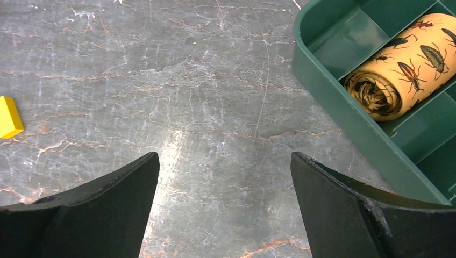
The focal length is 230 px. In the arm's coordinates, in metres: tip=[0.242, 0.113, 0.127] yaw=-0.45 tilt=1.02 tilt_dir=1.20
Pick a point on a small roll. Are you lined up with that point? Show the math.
Small roll: at (411, 67)
Where the gripper would land, going straight down: (238, 157)
Error right in the picture: about 0.140 m
Error up in the picture: about 0.067 m
Picture right, in the arm's axes = (cos(yaw), sin(yaw)) = (cos(-0.45), sin(-0.45)) = (0.900, -0.435)
Picture up, in the arm's axes = (-sin(yaw), cos(yaw)) = (0.435, 0.900)
Move = error right * picture right + error up * picture up = 0.140 * (0.900, -0.435) + 0.067 * (0.435, 0.900) = (0.155, -0.001) m
Target = tip + move = (0.242, 0.113) + (0.155, -0.001) = (0.397, 0.112) m
Length of the move = sqrt(0.155^2 + (-0.001)^2) = 0.155 m
Lined up (within 0.02 m)? 0.155 >= 0.02, so no
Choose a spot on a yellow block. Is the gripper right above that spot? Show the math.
Yellow block: at (12, 127)
Where the gripper would land, going straight down: (238, 157)
Error right in the picture: about -0.287 m
Error up in the picture: about 0.037 m
Picture right, in the arm's axes = (cos(yaw), sin(yaw)) = (cos(-0.45), sin(-0.45)) = (0.900, -0.435)
Picture up, in the arm's axes = (-sin(yaw), cos(yaw)) = (0.435, 0.900)
Move = error right * picture right + error up * picture up = -0.287 * (0.900, -0.435) + 0.037 * (0.435, 0.900) = (-0.242, 0.158) m
Target = tip + move = (0.242, 0.113) + (-0.242, 0.158) = (0.000, 0.271) m
Length of the move = sqrt((-0.242)^2 + 0.158^2) = 0.289 m
Lined up (within 0.02 m)? 0.289 >= 0.02, so no
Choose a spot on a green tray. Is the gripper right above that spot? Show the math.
Green tray: at (344, 29)
Where the gripper would land, going straight down: (238, 157)
Error right in the picture: about 0.122 m
Error up in the picture: about 0.145 m
Picture right, in the arm's axes = (cos(yaw), sin(yaw)) = (cos(-0.45), sin(-0.45)) = (0.900, -0.435)
Picture up, in the arm's axes = (-sin(yaw), cos(yaw)) = (0.435, 0.900)
Move = error right * picture right + error up * picture up = 0.122 * (0.900, -0.435) + 0.145 * (0.435, 0.900) = (0.173, 0.077) m
Target = tip + move = (0.242, 0.113) + (0.173, 0.077) = (0.415, 0.190) m
Length of the move = sqrt(0.173^2 + 0.077^2) = 0.189 m
Lined up (within 0.02 m)? 0.189 >= 0.02, so no
